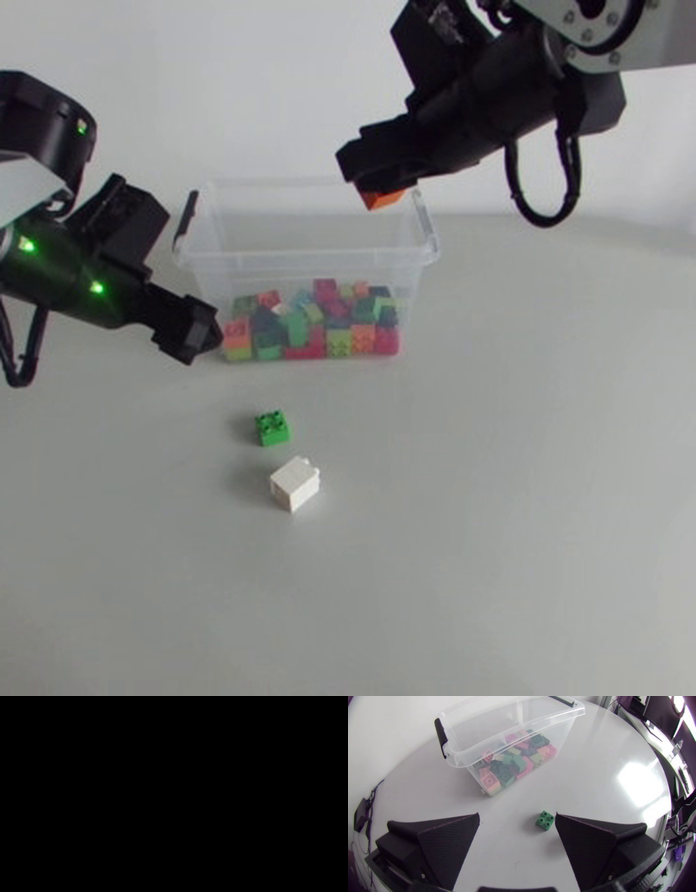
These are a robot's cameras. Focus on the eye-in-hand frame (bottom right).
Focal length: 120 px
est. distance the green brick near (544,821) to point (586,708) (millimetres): 719
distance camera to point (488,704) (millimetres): 253
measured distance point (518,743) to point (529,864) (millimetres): 233
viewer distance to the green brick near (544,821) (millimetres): 243
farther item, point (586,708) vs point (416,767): point (586,708)
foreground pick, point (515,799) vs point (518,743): point (518,743)
